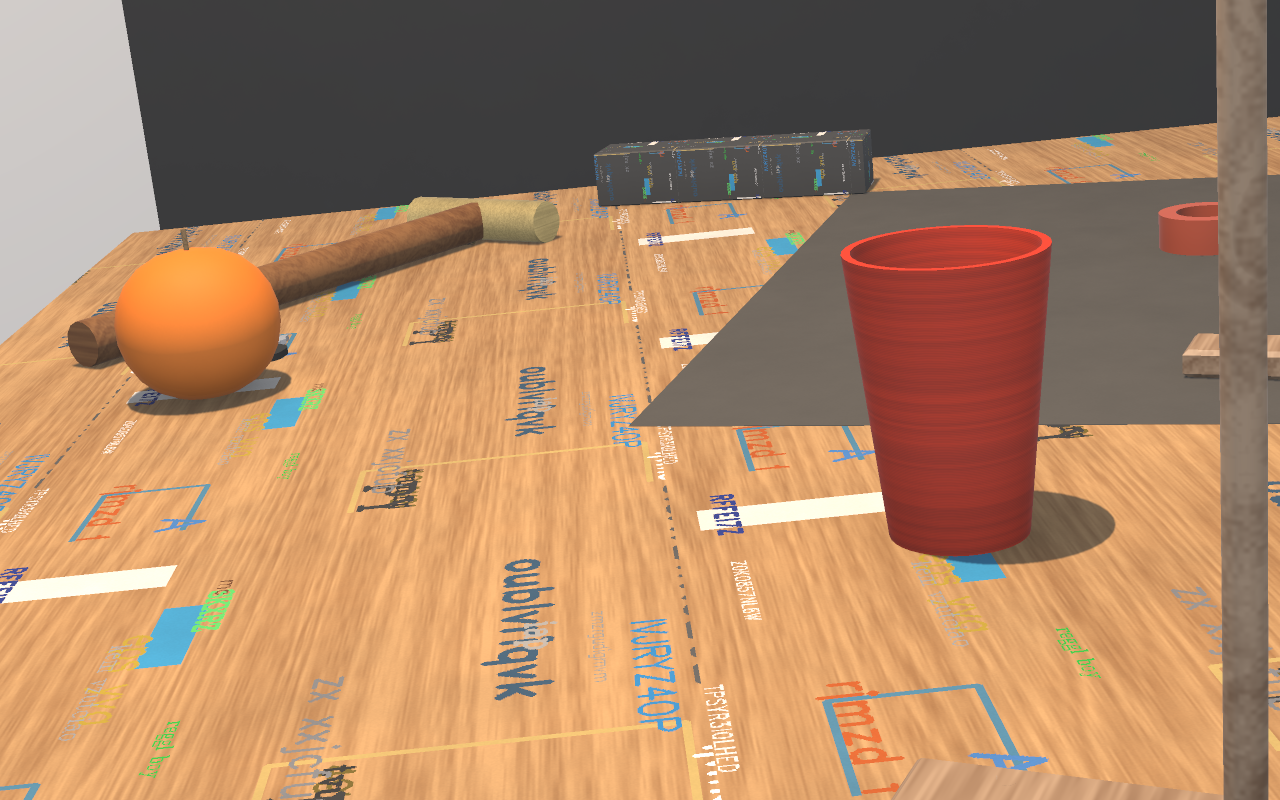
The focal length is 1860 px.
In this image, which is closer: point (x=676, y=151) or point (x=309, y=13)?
Point (x=676, y=151)

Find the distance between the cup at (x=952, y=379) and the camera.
59.0 cm

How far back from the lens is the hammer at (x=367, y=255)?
113.2 cm

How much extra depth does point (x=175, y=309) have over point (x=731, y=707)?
34.1 cm

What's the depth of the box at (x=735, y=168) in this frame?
127.7 cm

